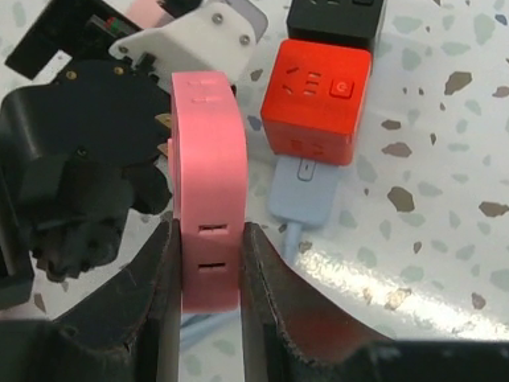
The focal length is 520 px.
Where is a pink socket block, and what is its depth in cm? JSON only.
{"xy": [208, 146], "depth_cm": 12.4}
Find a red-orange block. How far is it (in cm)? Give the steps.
Pixel: (313, 102)
Endpoints: (302, 156), (325, 43)
Span in the image = √((325 - 302)² + (156 - 43)²) = 115 px
True span ≈ 7.7 cm
Distance from the camera = focal length · true span / span in the image = 520 · 7.7 / 115 = 34.8 cm
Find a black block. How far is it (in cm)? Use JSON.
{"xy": [336, 9], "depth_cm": 33.9}
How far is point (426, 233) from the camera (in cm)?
36.8
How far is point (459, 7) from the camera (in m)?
0.41
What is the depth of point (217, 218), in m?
0.13
